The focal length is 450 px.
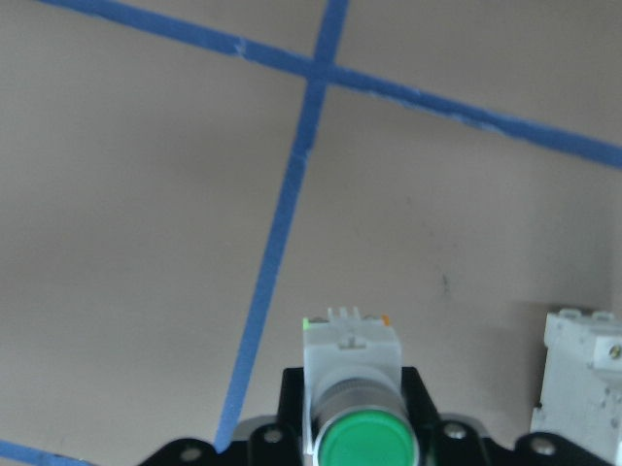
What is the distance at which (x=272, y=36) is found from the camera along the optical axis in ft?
0.721

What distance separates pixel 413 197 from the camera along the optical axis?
0.754 feet

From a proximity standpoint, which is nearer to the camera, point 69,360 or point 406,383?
point 406,383

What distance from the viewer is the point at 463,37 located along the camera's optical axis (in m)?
0.221

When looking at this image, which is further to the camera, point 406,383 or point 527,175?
point 527,175

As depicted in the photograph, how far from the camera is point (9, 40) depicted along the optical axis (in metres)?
0.218

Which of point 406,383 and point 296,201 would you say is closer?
point 406,383

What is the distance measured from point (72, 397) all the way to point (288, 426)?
0.587ft

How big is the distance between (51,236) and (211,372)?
0.357 ft

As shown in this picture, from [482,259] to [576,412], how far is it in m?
0.082

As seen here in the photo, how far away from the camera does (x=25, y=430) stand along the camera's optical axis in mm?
242

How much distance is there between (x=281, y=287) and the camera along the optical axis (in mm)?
235

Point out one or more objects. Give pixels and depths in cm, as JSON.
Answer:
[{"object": "button", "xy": [352, 352], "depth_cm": 14.3}, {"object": "white block", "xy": [579, 374], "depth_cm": 20.7}]

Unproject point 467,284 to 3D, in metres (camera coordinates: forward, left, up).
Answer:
(0.235, -0.079, -0.029)

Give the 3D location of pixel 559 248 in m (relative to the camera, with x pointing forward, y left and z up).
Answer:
(0.234, -0.126, -0.009)

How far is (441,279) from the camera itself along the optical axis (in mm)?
235

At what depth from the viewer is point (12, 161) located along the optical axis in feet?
0.740

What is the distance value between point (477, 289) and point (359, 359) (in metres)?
0.118
